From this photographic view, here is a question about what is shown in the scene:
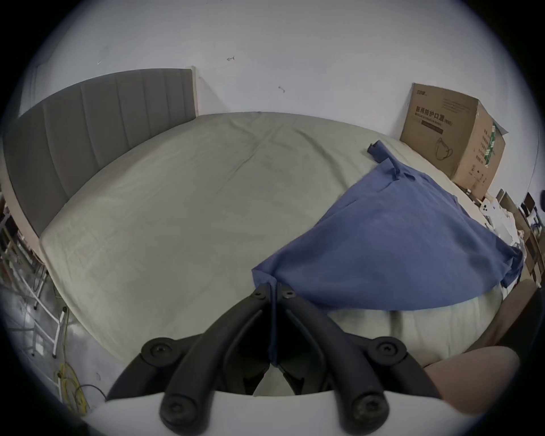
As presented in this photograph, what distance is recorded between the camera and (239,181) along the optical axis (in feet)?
0.81

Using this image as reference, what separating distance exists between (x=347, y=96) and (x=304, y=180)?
989 mm

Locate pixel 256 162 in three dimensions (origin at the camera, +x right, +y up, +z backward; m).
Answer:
(-0.032, 0.109, -0.298)

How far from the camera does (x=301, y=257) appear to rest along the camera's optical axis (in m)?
0.15

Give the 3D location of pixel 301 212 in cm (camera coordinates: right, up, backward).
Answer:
(3.6, 0.8, -20.2)

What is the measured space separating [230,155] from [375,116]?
1.10m

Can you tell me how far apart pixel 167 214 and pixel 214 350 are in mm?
195

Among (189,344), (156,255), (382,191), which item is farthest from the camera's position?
(382,191)

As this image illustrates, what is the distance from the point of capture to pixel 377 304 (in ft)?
0.39

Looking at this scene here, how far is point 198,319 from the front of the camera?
4.22 inches

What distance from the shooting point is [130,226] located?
0.546 ft

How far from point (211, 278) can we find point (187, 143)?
0.43 m

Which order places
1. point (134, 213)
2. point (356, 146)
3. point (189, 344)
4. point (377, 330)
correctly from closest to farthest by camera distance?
1. point (189, 344)
2. point (377, 330)
3. point (134, 213)
4. point (356, 146)

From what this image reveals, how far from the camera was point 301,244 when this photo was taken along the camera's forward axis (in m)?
0.16

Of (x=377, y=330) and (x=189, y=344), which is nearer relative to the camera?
(x=189, y=344)

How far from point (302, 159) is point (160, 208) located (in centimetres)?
27.8

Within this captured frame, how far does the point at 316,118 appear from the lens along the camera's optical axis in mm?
825

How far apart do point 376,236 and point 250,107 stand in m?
1.08

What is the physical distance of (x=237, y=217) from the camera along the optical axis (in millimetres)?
190

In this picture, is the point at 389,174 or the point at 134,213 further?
the point at 389,174

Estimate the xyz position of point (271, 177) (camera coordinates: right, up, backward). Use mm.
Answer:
(-2, 67, -257)

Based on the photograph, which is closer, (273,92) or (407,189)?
(407,189)

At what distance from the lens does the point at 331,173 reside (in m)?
0.29
